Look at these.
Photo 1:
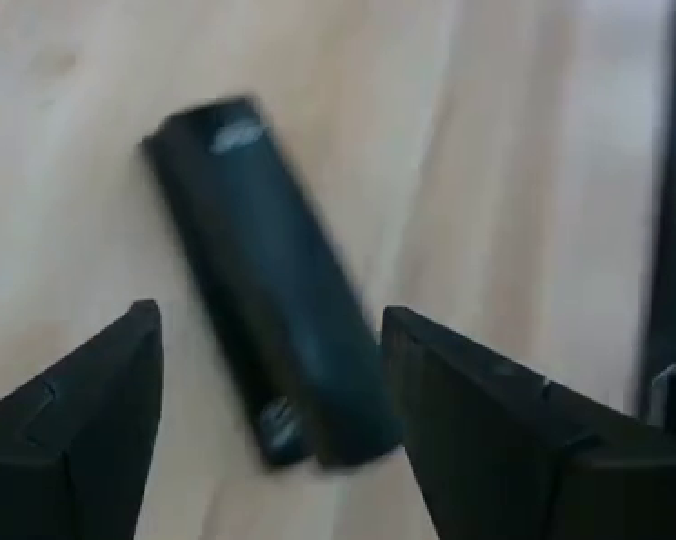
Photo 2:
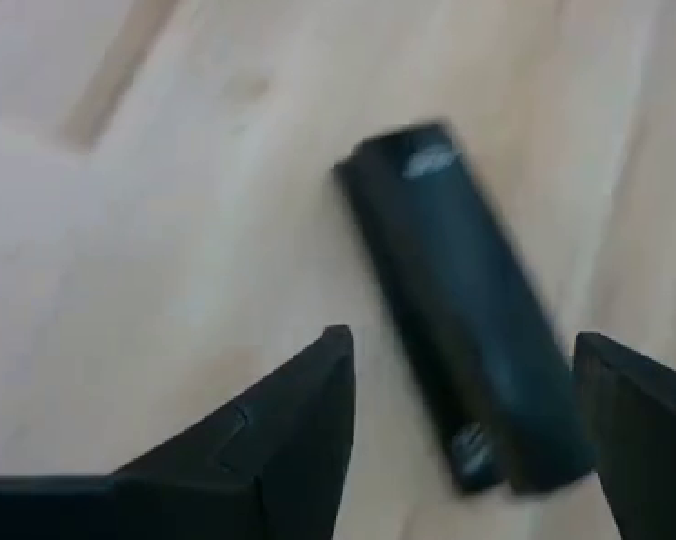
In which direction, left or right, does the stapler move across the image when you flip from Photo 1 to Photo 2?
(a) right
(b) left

a

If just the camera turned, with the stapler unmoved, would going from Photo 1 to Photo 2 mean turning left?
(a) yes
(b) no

a

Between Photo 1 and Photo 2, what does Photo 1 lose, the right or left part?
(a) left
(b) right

a

